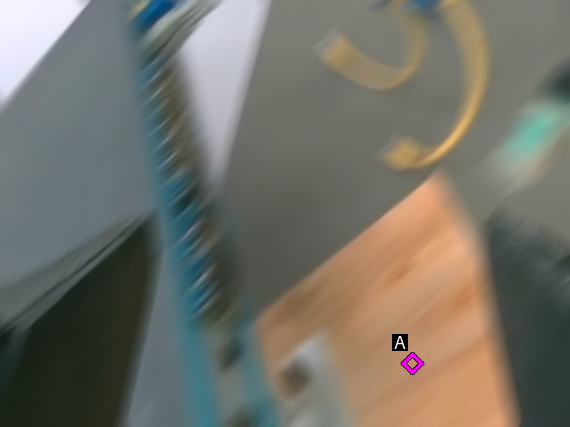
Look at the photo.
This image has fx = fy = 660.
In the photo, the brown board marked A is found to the right of the gripper.
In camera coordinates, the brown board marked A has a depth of 0.533 m.
